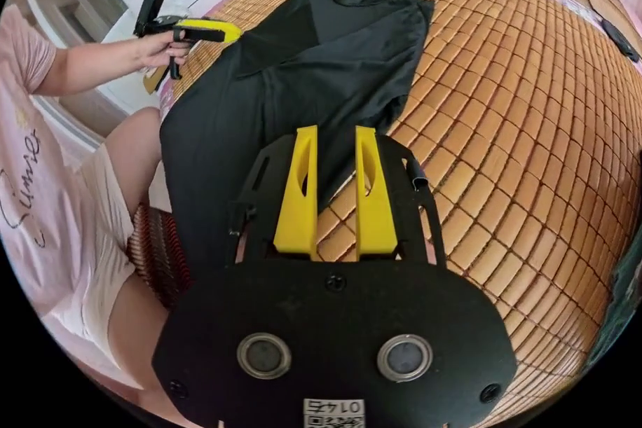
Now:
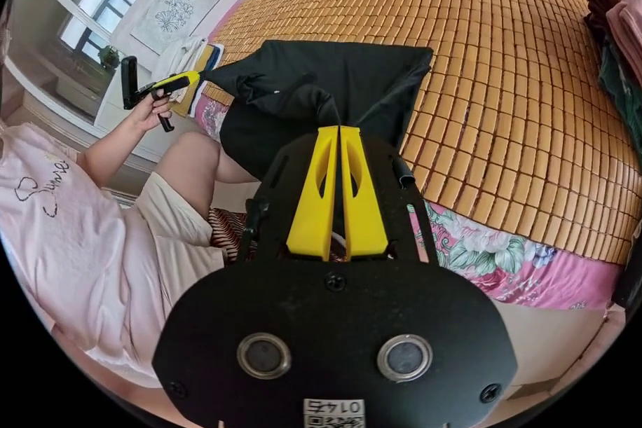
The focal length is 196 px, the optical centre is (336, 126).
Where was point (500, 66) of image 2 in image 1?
[494, 225]
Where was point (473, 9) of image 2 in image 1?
[505, 86]
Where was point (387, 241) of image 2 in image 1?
on the gripper
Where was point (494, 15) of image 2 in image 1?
[534, 110]
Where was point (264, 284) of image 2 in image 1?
on the gripper
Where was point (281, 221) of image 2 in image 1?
on the gripper
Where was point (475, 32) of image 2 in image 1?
[489, 135]
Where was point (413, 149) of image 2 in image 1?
hidden
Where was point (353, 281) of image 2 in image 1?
on the gripper
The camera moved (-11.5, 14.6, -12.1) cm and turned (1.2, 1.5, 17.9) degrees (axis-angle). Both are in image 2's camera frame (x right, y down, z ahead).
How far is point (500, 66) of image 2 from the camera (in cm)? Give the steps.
In image 1: (494, 225)
Lens distortion: too large to triangulate
Depth by eye ~ 25.5 cm
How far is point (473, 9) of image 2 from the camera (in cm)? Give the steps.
In image 1: (505, 86)
Lens distortion: too large to triangulate
Depth by eye ~ 32.0 cm
